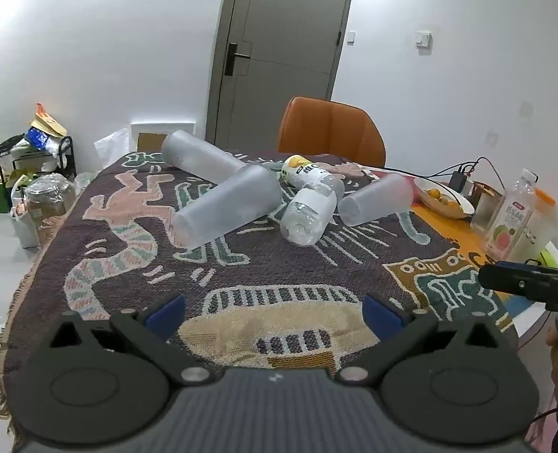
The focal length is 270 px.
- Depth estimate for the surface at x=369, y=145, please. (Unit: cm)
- Around 105.4 centimetres.
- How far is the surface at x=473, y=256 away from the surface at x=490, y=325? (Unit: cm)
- Around 56.4 centimetres.
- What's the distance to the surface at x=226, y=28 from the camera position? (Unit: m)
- Around 1.412 metres.
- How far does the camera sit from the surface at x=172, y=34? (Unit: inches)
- Around 52.3 inches.
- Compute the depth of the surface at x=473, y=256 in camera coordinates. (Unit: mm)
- Around 496 millimetres.
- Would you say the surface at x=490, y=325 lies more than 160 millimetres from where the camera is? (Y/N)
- N.
